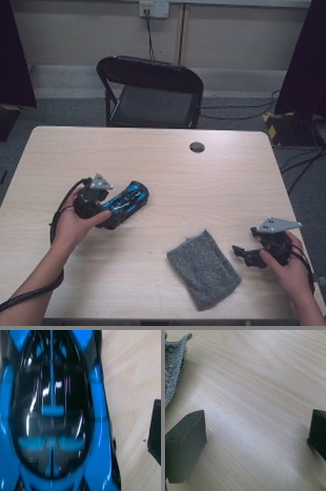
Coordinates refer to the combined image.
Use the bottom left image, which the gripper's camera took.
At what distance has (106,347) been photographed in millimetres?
179

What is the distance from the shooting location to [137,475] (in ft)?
0.475

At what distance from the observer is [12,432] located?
111 mm

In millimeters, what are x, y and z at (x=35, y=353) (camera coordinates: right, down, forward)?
(-26, -33, 128)

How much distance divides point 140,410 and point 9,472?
97 millimetres

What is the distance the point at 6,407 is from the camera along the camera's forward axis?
117 mm

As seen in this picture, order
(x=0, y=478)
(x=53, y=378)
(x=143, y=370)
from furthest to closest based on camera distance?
(x=143, y=370) > (x=53, y=378) > (x=0, y=478)

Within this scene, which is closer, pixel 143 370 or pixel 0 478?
pixel 0 478

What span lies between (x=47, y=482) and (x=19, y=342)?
8.1cm

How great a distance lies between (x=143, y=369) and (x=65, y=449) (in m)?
0.096

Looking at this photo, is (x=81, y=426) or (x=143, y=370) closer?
(x=81, y=426)

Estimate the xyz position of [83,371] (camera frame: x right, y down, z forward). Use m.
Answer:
(0.001, -0.022, 0.129)

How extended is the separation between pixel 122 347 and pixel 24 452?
0.381 ft

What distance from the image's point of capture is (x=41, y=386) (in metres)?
0.120

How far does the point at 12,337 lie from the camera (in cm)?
13.2

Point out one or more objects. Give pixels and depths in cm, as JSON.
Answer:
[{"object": "blue-and-black toy car", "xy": [53, 430], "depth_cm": 11.3}]

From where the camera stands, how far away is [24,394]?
0.118 meters

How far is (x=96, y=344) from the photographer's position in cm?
14.2
